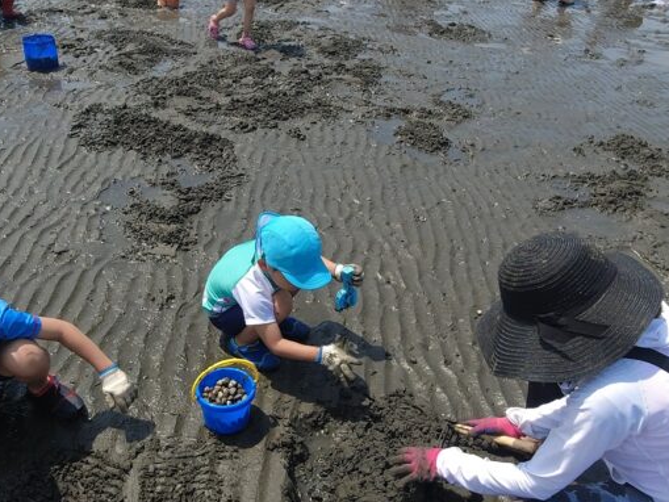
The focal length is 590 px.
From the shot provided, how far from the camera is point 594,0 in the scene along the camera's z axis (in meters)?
14.0

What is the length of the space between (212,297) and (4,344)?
1.17 m

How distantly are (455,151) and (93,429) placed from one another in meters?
4.69

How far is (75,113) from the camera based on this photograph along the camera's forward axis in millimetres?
6387

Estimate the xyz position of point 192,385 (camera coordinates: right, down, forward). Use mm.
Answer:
(-857, 808, 3488)

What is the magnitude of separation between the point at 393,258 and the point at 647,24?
10.7 metres

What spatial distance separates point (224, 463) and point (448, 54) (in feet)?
26.0

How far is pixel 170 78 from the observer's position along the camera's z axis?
7402 mm

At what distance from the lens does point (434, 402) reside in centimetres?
364

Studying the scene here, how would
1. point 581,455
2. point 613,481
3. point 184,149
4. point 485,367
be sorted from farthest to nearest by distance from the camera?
point 184,149 → point 485,367 → point 613,481 → point 581,455

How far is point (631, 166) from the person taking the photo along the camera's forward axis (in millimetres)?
6608

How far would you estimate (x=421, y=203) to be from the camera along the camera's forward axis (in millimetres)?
5533

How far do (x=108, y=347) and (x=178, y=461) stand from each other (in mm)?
1031

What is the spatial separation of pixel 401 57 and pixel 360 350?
6301 mm

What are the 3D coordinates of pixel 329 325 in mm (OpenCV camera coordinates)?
(-47, 511, 4105)

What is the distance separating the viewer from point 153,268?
14.3 feet

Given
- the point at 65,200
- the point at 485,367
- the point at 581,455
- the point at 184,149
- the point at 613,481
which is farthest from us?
the point at 184,149

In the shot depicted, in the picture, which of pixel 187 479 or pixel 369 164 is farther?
pixel 369 164

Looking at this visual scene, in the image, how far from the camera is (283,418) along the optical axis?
337 centimetres

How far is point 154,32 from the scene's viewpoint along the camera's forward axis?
9.16 m

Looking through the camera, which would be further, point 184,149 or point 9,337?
point 184,149

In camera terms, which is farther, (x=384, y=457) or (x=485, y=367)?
(x=485, y=367)

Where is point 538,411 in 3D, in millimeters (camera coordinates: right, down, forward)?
(806, 645, 2489)
